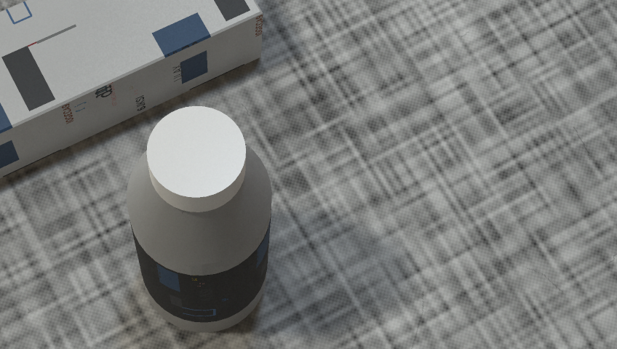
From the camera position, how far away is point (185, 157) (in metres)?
0.41

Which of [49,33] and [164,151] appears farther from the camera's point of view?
[49,33]

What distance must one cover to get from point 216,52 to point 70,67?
0.193ft

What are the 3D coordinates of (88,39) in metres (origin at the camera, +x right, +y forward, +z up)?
(-0.084, 0.512, 0.051)

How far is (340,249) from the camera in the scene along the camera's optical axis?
52.8 centimetres

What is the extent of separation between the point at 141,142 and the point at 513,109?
15.3cm

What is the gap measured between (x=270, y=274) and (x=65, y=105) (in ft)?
0.33

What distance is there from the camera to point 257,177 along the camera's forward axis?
434mm

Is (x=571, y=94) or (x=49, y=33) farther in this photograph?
(x=571, y=94)

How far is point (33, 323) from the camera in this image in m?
0.51

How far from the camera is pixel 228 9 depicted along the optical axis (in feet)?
1.71

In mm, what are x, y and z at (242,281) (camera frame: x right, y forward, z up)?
(-23, 468, -37)

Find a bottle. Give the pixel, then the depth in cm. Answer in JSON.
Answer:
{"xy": [201, 220], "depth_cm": 41.9}

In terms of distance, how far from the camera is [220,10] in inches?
20.46

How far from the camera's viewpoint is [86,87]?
50.5 cm

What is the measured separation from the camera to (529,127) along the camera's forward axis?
1.809 feet

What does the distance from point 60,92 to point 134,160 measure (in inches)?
1.89

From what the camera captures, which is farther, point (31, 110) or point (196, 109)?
point (31, 110)
